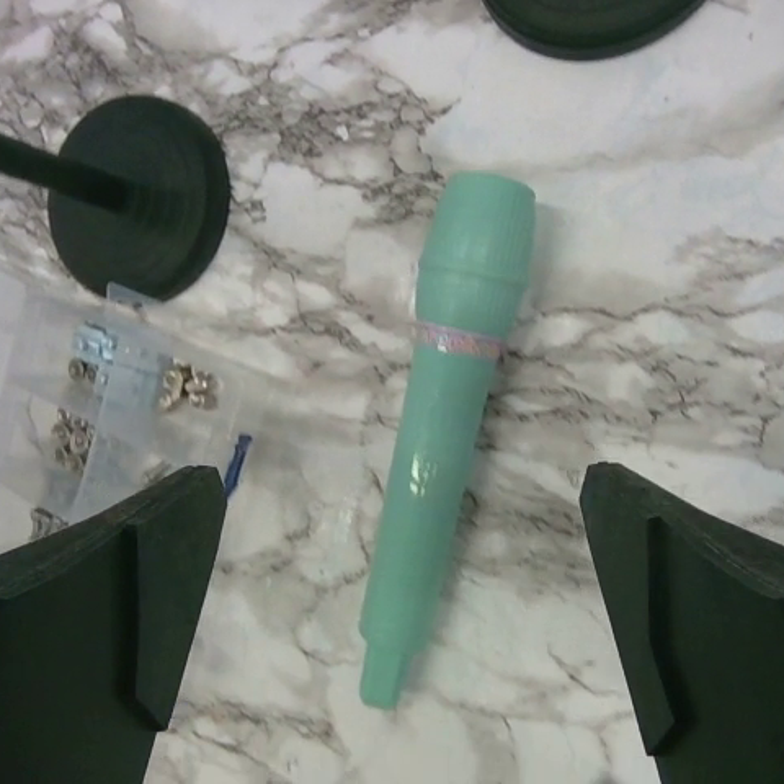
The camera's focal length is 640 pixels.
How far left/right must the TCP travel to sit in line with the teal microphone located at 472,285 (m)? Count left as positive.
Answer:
-0.024
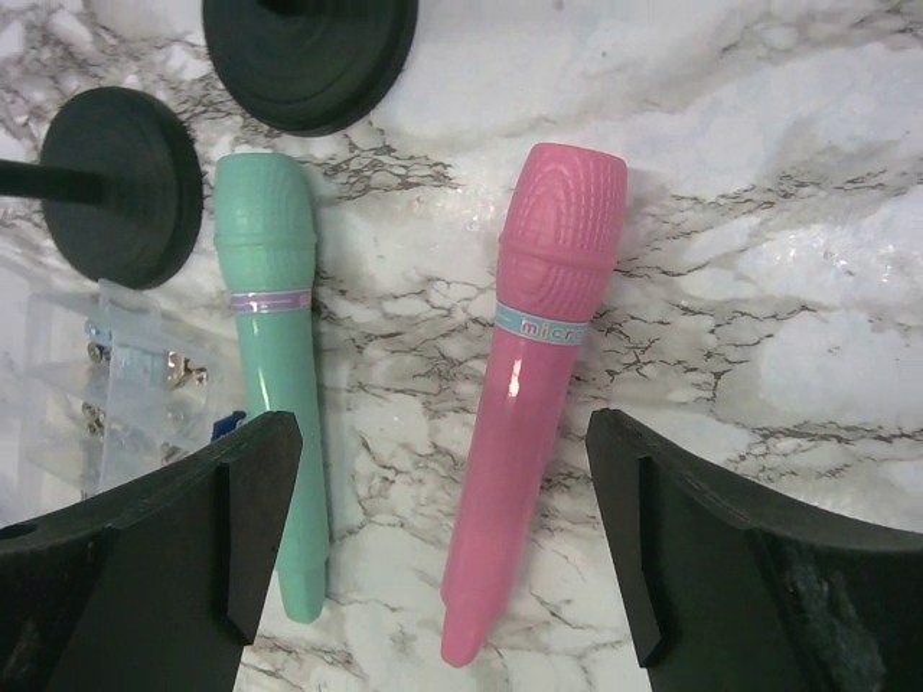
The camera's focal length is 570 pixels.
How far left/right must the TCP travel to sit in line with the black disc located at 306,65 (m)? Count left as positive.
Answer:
0.064
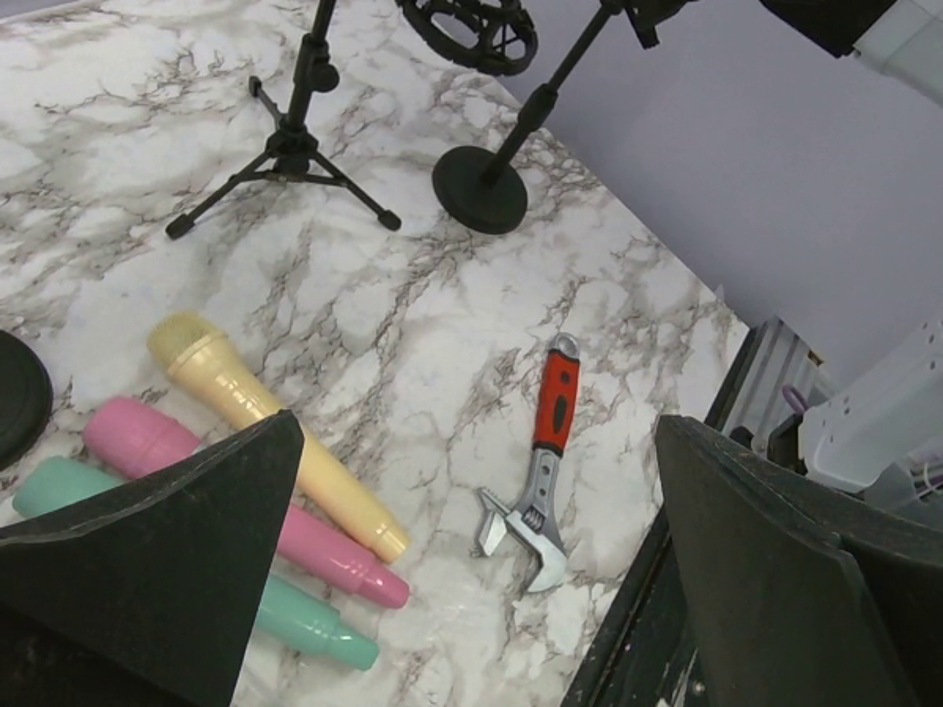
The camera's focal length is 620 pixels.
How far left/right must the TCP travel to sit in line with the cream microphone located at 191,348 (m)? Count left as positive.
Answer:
0.207
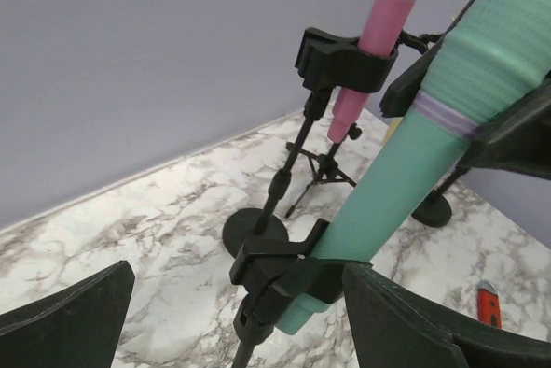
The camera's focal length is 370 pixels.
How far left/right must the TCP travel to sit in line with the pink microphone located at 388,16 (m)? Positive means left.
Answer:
-0.127
